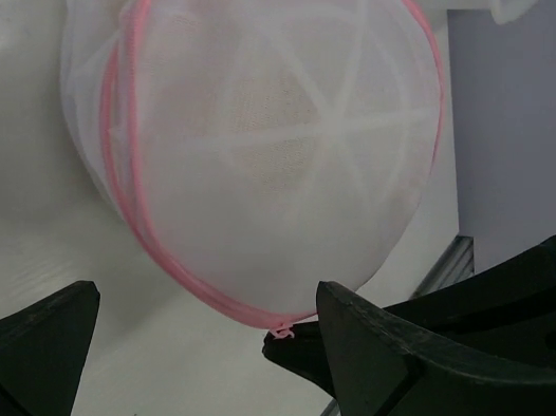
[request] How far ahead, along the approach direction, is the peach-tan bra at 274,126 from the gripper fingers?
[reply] 0.052m.
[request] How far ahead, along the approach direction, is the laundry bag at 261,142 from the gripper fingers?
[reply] 0.047m.
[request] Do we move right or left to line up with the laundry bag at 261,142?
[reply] Right.
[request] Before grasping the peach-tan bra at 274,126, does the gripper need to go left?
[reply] No.
